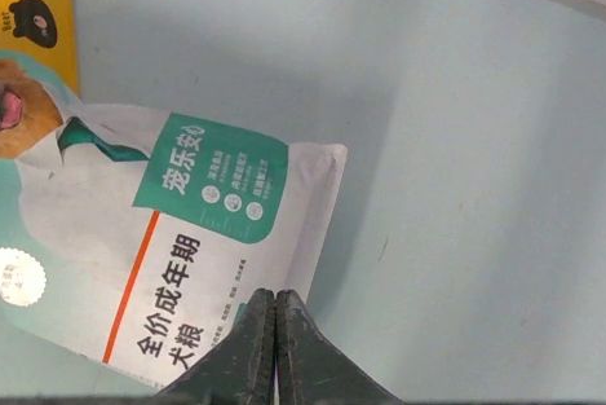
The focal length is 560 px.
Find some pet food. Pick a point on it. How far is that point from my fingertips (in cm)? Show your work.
Where the fingertips would meet: at (274, 299), depth ≈ 14.9 cm
Pet food: at (118, 215), depth ≈ 35.7 cm
Ahead = object depth - fingertip depth = 35.7 - 14.9 = 20.8 cm
Right of the fingertips ≈ -10.2 cm
Down from the fingertips ≈ -2.9 cm
Total distance = sqrt(ahead^2 + right^2 + down^2) = sqrt(20.8^2 + (-10.2)^2 + (-2.9)^2) = 23.3 cm
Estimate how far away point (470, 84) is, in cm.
54.9
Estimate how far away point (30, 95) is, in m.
0.37
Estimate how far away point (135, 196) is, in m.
0.36
